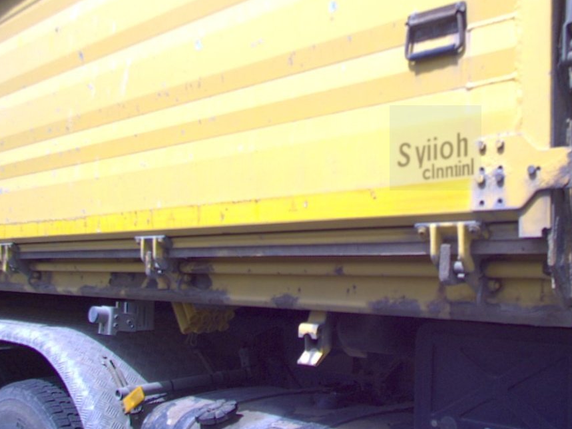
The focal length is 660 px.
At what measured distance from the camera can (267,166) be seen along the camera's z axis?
6.23ft

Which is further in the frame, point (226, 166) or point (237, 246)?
point (226, 166)

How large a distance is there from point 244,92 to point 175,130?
24 centimetres

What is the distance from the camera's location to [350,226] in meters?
1.46

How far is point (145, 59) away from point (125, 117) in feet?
0.49

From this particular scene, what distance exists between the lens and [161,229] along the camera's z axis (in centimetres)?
201

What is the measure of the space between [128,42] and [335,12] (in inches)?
21.2

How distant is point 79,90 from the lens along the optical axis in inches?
73.4

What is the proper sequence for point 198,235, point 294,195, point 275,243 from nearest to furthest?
point 275,243
point 198,235
point 294,195

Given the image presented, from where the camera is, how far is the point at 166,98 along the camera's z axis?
79.8 inches

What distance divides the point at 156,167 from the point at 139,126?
0.69 ft

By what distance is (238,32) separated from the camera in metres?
1.53

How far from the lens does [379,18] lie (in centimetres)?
137

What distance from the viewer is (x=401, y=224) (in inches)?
54.6

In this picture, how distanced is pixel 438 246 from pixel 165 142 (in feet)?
3.33

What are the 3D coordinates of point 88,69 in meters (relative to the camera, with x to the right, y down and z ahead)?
(-0.50, -0.35, 1.77)

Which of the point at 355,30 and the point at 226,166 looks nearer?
the point at 355,30

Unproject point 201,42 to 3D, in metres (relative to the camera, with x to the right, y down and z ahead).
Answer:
(-0.20, -0.39, 1.63)

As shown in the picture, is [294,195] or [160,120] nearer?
[294,195]

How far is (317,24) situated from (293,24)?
7 centimetres

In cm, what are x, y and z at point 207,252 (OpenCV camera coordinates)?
(-19, 9, 164)

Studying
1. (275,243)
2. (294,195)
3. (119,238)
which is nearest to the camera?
(275,243)

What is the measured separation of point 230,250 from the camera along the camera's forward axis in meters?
1.57
